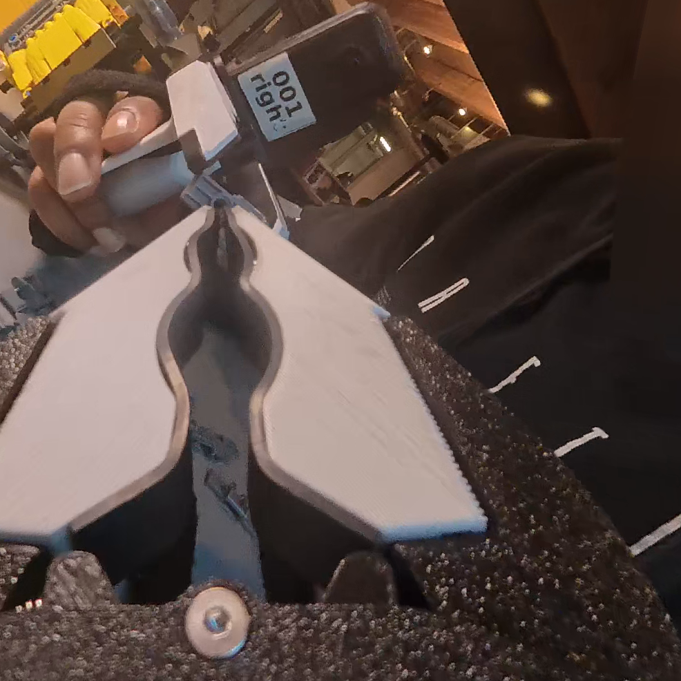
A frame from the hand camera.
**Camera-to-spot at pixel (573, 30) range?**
approx. 407.0 cm

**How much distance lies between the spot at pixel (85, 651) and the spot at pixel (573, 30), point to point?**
approx. 488.2 cm

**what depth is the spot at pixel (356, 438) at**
approx. 7.9 cm

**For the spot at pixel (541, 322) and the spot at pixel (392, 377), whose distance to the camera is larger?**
the spot at pixel (541, 322)

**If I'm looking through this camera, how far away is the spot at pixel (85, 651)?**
approx. 5.0 cm

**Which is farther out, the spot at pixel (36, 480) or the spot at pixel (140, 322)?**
the spot at pixel (140, 322)

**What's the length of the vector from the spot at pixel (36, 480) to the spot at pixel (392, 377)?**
approx. 5.2 cm

